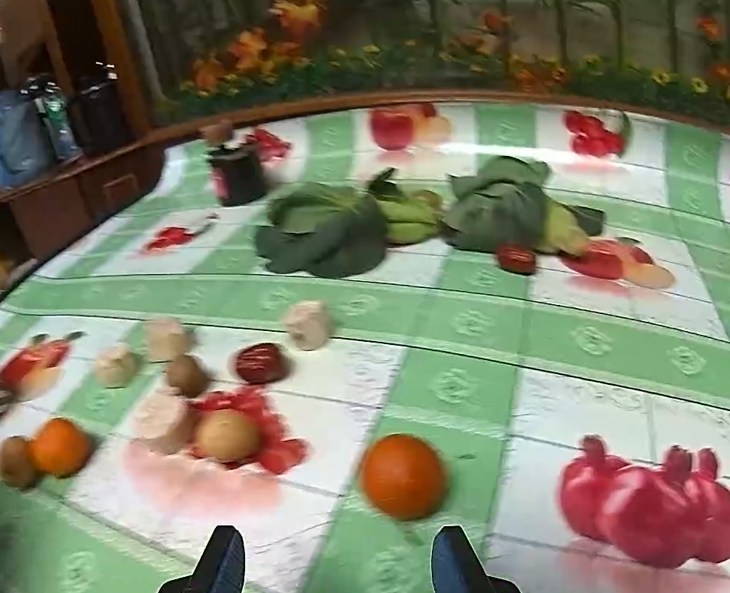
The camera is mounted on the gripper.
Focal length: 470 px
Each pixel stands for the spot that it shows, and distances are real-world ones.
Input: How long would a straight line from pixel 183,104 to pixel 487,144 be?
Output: The distance is about 1.17 m.
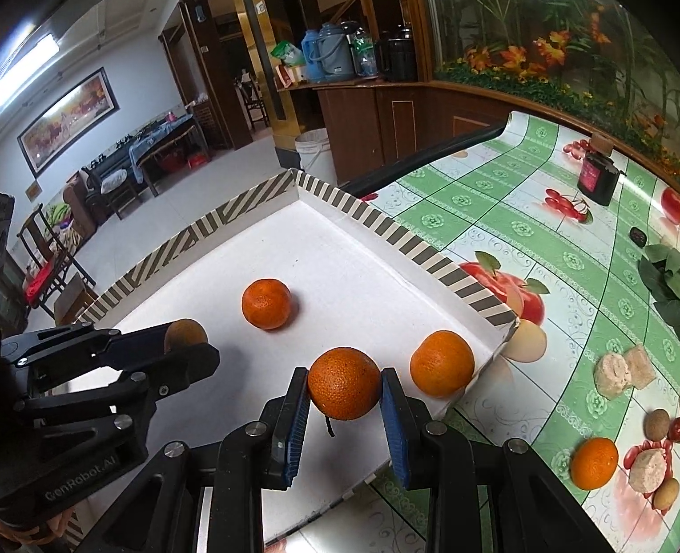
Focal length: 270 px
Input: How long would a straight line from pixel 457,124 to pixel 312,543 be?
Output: The distance is about 1.38 m.
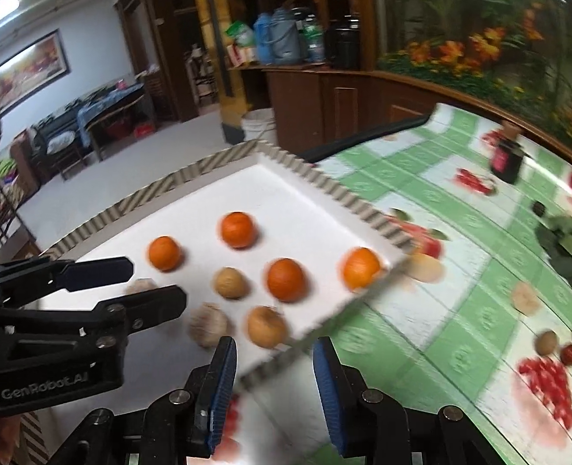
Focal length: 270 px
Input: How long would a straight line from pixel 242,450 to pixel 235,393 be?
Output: The distance is about 0.04 m.
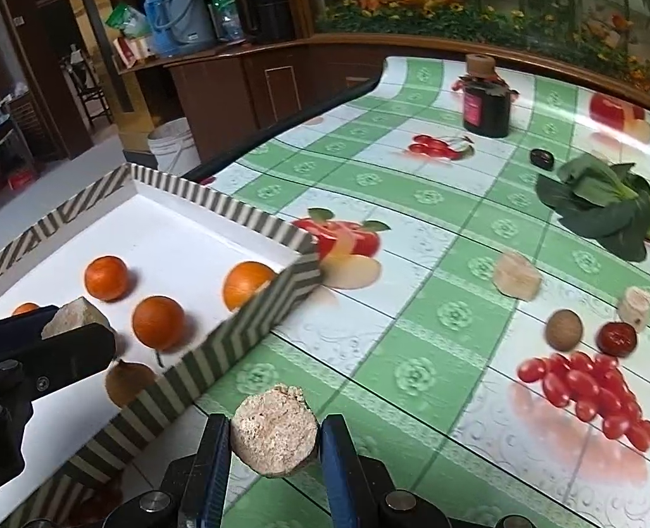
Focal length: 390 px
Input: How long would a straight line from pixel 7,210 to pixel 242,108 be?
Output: The distance is about 2.52 m.
